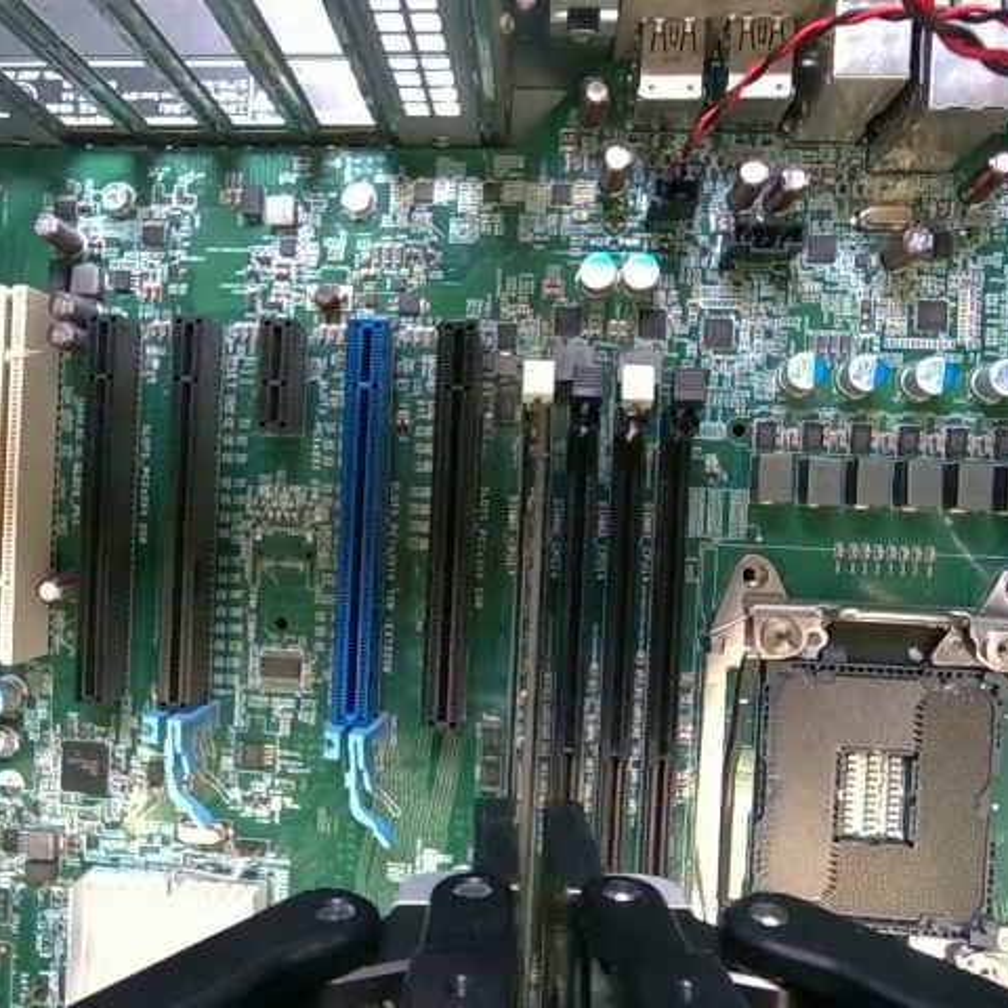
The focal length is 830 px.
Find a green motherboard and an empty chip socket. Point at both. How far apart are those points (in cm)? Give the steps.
Green motherboard: pixel (301, 607), depth ≈ 19.5 cm
Empty chip socket: pixel (876, 778), depth ≈ 18.2 cm
Gap across the image ≈ 13.5 cm
Depth gap = 19.5 - 18.2 = 1.3 cm
Distance = √(gap across the image² + depth gap²) = √(13.5² + 1.3²) = 13.6 cm
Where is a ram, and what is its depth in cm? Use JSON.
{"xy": [532, 607], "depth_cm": 18.7}
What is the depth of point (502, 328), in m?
0.190
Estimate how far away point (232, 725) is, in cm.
19.6
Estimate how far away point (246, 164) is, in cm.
19.5
